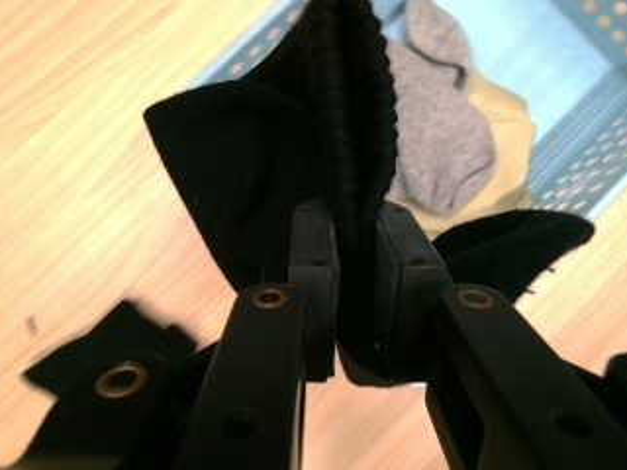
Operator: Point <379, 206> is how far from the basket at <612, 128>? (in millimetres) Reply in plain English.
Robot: distance from the basket at <612, 128> to point <379, 206> is roughly 294mm
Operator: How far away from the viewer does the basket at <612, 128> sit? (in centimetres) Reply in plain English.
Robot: From the viewpoint of this photo, the basket at <612, 128> is 30.3cm away.
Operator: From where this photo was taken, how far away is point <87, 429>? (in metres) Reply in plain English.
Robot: From where the picture was taken, point <87, 429> is about 0.051m away.
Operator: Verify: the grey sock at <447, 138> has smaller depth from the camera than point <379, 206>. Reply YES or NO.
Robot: NO
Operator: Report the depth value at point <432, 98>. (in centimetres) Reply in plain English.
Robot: The z-distance from the camera to point <432, 98> is 28.3cm.
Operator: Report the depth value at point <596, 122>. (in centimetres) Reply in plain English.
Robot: The camera is separated from point <596, 122> by 32.5cm.
